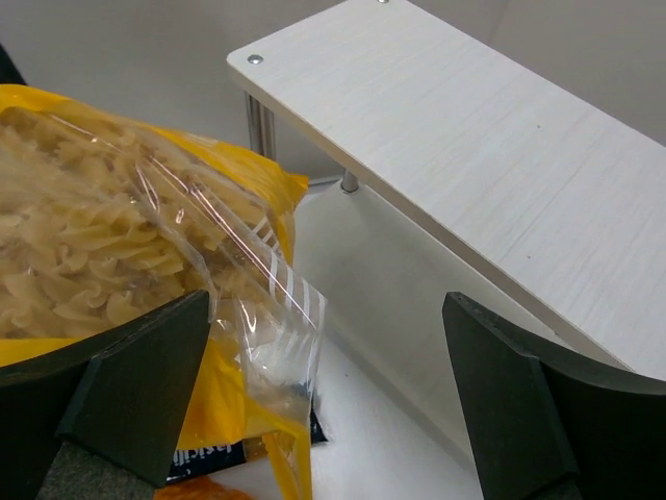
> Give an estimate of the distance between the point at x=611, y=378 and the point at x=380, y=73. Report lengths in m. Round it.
Straight line: 0.31 m.
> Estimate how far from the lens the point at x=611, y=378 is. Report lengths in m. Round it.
Looks like 0.07 m.
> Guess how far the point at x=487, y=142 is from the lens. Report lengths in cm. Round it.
It's 30 cm away.
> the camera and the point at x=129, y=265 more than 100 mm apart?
yes
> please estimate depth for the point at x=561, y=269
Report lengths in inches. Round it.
It's roughly 10 in from the lens.
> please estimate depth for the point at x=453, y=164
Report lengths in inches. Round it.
11 in or so.
